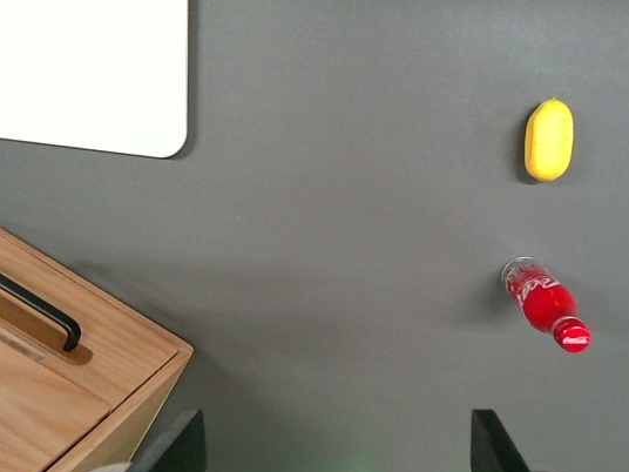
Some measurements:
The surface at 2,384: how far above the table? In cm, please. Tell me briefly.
Its height is 20.7 centimeters.

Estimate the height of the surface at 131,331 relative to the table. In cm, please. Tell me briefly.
Its height is 4.5 centimeters.

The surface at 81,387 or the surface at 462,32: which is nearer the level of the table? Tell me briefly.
It's the surface at 462,32.

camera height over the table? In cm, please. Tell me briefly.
It's 55.7 centimeters up.

